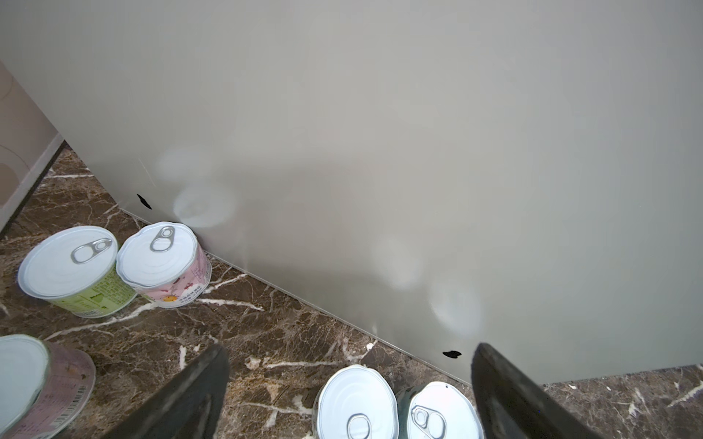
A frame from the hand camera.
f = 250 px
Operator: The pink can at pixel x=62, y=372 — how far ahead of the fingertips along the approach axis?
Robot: About 76 mm
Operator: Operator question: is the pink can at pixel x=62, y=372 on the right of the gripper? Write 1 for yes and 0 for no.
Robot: 0
